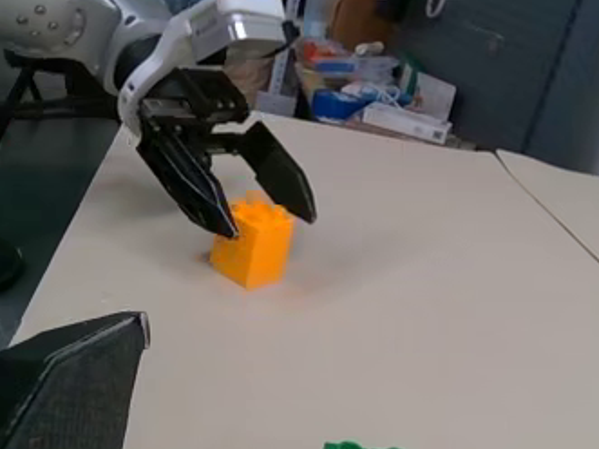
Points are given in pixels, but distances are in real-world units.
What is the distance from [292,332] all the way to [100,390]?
272 millimetres

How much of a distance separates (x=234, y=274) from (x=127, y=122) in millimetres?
99

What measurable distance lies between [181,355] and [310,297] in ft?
0.309

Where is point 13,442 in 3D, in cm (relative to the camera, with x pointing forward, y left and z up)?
(6.4, 2.5, -1.9)

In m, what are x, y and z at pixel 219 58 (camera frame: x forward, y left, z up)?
(0.376, 0.039, 0.083)

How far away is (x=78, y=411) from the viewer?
7.8 centimetres

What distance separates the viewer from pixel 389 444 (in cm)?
28.3

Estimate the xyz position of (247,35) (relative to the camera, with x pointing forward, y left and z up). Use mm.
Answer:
(353, 24, 90)

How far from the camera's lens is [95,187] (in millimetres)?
464

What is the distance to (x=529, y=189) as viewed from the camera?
27.11 inches

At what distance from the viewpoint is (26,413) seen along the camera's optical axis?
67mm

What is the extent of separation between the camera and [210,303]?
364mm

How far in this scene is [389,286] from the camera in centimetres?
42.1

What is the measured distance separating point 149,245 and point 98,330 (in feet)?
1.063

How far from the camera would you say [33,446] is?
0.067m

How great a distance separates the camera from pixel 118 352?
0.092 metres
